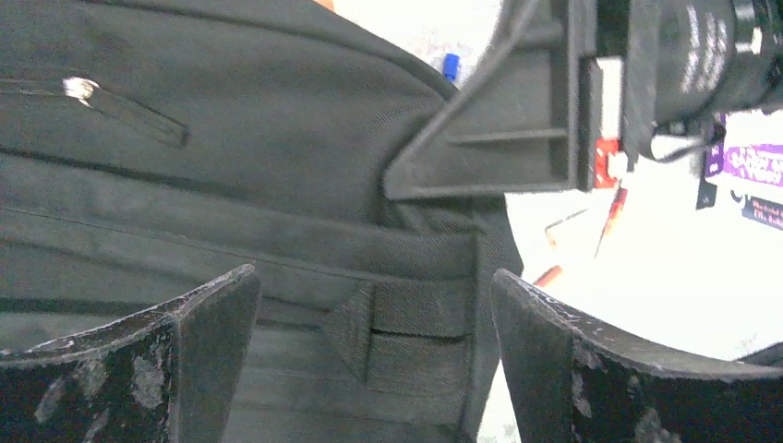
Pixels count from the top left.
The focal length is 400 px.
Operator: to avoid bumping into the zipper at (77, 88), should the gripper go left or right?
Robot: right
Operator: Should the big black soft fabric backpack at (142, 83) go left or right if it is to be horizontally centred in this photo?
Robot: right
